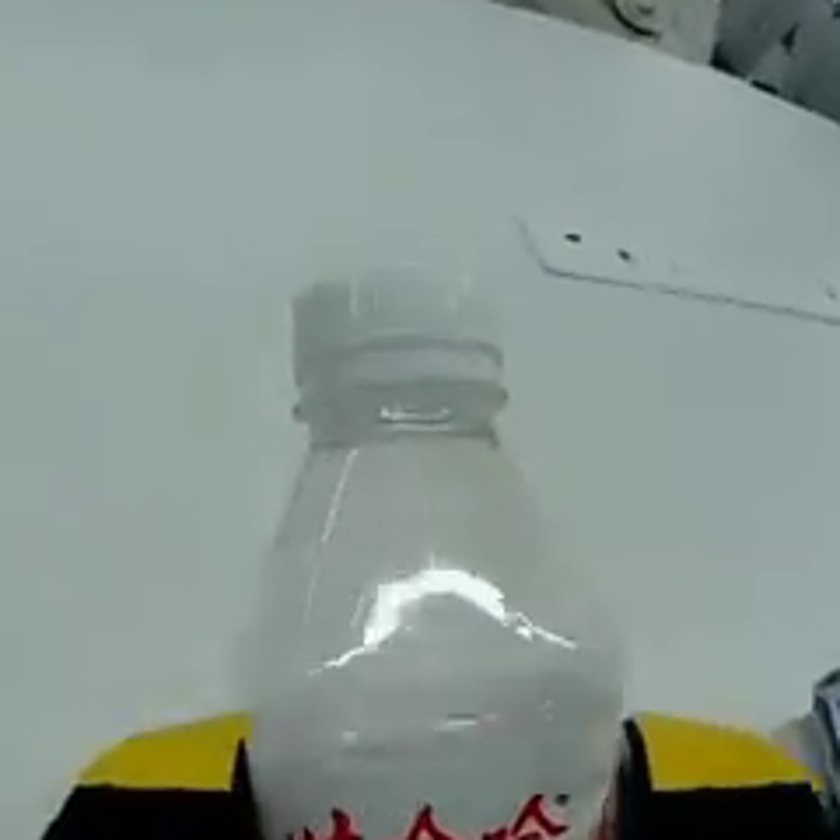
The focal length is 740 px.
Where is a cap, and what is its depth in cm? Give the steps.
Location: (369, 330)
Edges: (395, 270), (399, 382)
Span in the image = sqrt((399 - 395)^2 + (382 - 270)^2) = 112 px
True span ≈ 1.4 cm
Depth = focal length * true span / span in the image = 740 * 1.4 / 112 = 9.2 cm
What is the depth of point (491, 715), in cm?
7.8
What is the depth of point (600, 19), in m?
1.92
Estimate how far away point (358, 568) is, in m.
0.09
